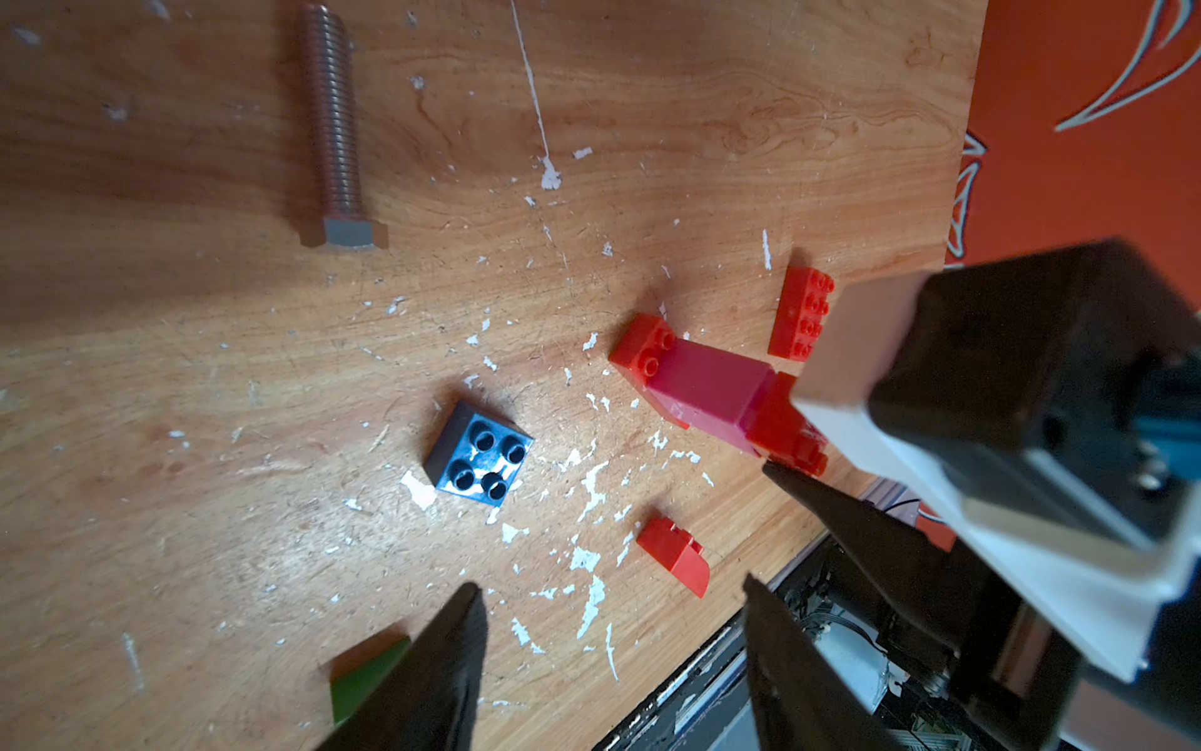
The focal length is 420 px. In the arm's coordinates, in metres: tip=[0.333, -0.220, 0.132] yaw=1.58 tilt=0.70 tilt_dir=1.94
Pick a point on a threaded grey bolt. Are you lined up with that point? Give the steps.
Threaded grey bolt: at (338, 130)
Where the gripper would land, going straight down: (459, 452)
Gap right in the image: about -0.027 m
Gap up in the image: about 0.106 m
Image right, in the arm's axes = (cos(yaw), sin(yaw)) = (cos(1.58), sin(1.58)) = (-0.009, 1.000)
Image up, in the arm's axes = (-sin(yaw), cos(yaw)) = (-1.000, -0.009)
Move = gap right * image right + gap up * image up = -0.027 * (-0.009, 1.000) + 0.106 * (-1.000, -0.009) = (-0.106, -0.028) m
Goal = tip + move = (0.333, -0.220) + (-0.106, -0.028) = (0.227, -0.248) m
Length of the move = sqrt((-0.106)^2 + (-0.028)^2) = 0.110 m
Lined up (within 0.02 m)? 0.110 >= 0.02, so no
